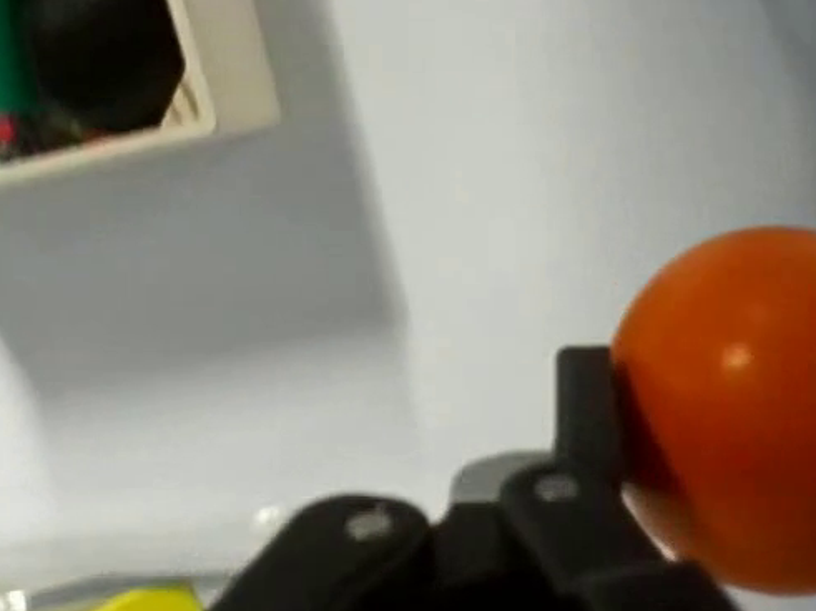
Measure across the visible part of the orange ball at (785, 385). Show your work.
Real size ≈ 4.8 cm
Edges: (769, 228), (808, 591)
Size in the image = √((808 - 769)² + (591 - 228)²) = 365 px
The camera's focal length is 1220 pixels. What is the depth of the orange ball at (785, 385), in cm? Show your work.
Distance = focal length · real size / size in the image = 1220 · 4.8 / 365 = 16.0 cm
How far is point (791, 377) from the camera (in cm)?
15.0
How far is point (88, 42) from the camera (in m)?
0.35
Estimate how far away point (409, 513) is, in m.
0.12
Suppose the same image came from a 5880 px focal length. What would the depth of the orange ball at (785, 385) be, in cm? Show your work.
Distance = focal length · real size / size in the image = 5880 · 4.8 / 365 = 77.3 cm
